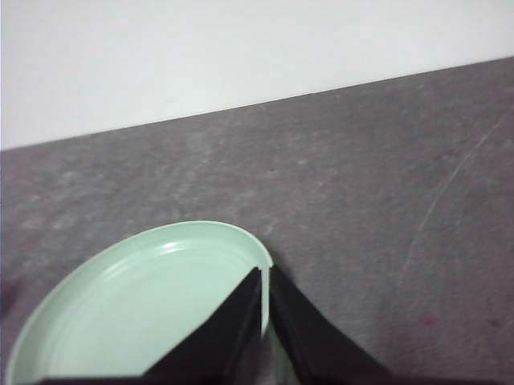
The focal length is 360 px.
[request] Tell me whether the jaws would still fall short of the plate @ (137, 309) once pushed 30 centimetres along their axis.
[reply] no
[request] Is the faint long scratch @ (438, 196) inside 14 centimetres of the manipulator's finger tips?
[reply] no
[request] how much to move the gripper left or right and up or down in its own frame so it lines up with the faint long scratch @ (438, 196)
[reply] right by 16.6 centimetres; down by 5.8 centimetres
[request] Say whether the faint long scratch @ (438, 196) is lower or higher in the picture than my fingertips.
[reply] higher
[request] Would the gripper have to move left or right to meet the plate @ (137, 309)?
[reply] left
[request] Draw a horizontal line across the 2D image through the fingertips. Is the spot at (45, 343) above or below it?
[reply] below
